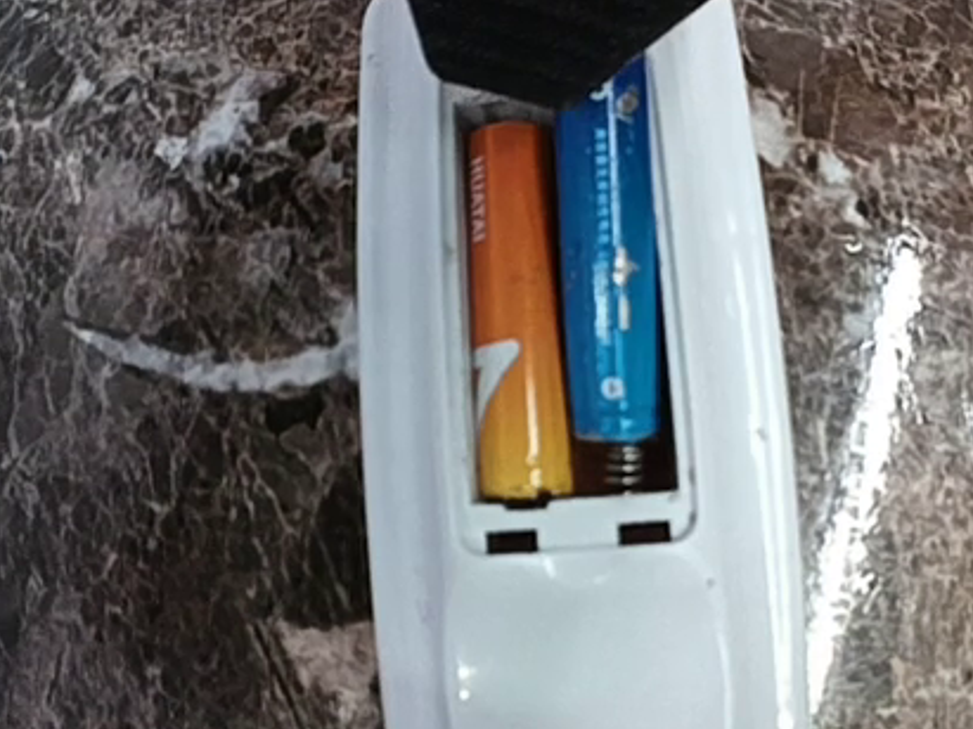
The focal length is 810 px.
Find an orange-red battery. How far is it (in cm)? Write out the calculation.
Position in the image: (514, 311)
Opposite edges: (503, 123), (526, 499)
Apparent size = √((526 − 503)² + (499 − 123)²) = 377 px
Actual size ≈ 4.2 cm
Depth = focal length × actual size ÷ apparent size = 810 × 4.2 ÷ 377 = 9.0 cm
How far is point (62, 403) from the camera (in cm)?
10.3
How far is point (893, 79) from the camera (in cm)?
11.4
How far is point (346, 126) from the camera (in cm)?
11.1
